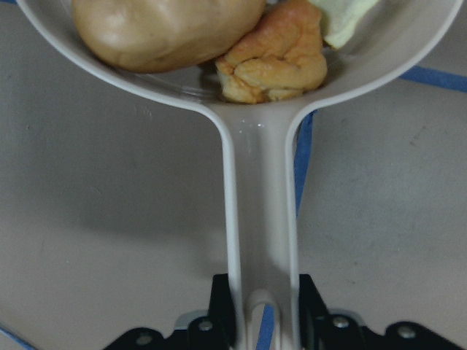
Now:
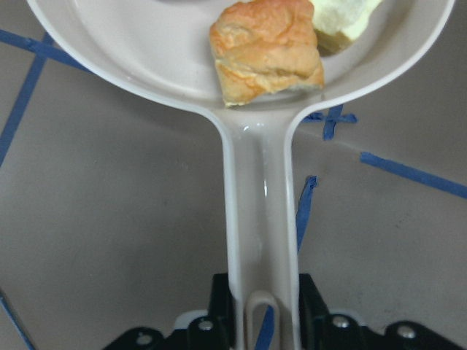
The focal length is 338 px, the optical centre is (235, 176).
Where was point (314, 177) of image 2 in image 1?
hidden
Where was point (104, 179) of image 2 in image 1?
[49, 146]
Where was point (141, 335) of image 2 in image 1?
on the gripper
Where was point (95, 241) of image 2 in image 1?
[62, 222]
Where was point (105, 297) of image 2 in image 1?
[92, 279]
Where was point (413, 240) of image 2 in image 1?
[428, 156]
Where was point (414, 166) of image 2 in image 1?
[431, 66]
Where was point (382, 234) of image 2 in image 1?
[395, 155]
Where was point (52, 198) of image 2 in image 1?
out of view
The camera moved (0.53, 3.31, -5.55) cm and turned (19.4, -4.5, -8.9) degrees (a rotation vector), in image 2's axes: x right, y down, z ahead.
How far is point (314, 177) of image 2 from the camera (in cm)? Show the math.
In image 1: hidden, so can't triangulate
Estimated depth ≈ 26.7 cm
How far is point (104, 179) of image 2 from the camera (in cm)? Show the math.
In image 1: (49, 146)
Lens distortion: small
Corrected for the turn = (49, 146) rotated by (-19.4, 4.5, 8.9) degrees = (78, 235)
Shift in y = 235 - 179 = 56 px
Pixels from centre = 235 - 176 = 59 px
Depth = (focal length * move down - pixels from centre * move ahead) / shift = (338 * 3.31 - 59 * (-5.55)) / 56 = (1118.78 - (-327.45)) / 56 = 1446.23 / 56 = 25.8 cm
